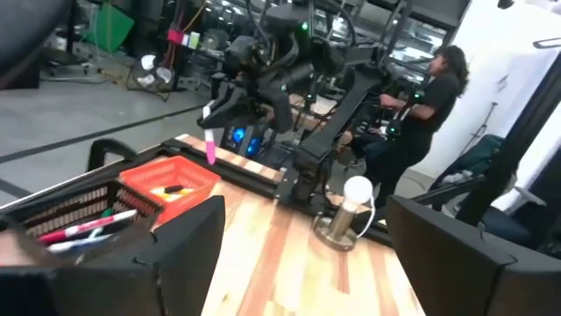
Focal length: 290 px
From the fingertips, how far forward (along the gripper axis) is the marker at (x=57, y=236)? 0.220 m
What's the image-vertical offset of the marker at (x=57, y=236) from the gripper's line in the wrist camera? down: 0.168 m
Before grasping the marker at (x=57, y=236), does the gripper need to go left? yep
